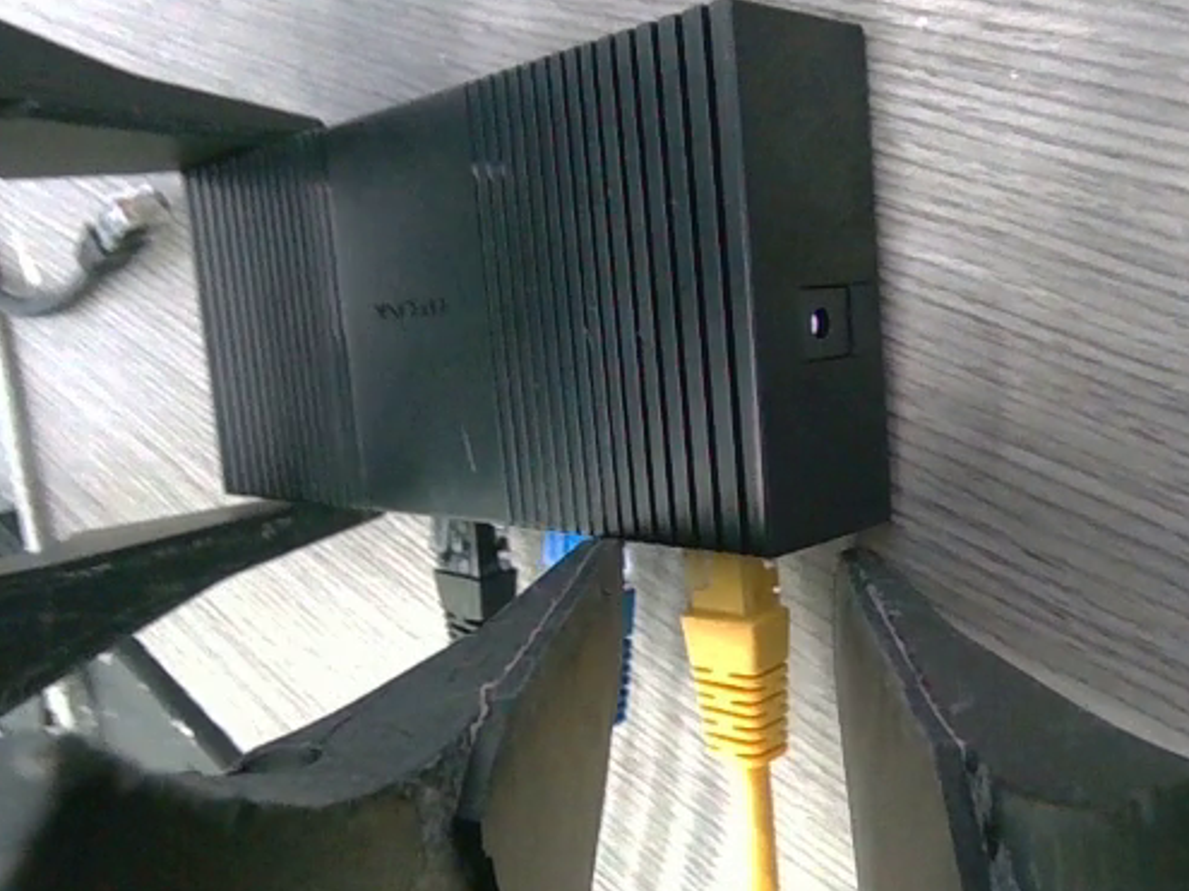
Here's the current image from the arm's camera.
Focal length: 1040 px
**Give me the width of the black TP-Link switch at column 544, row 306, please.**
Around 0.062 m, I'd say.

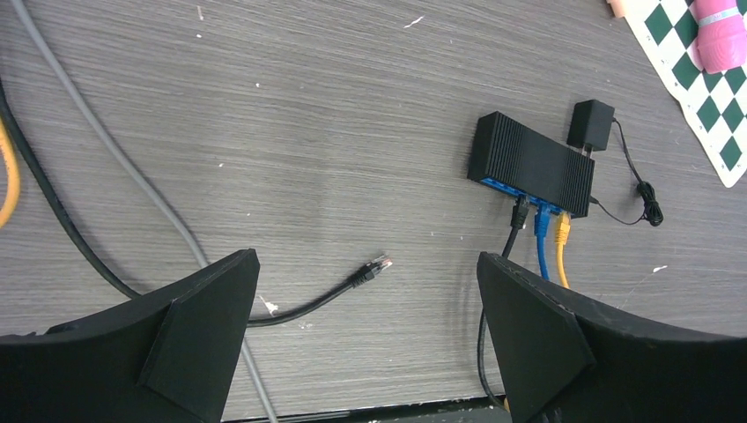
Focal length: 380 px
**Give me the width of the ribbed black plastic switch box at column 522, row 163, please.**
Around 0.063 m, I'd say.

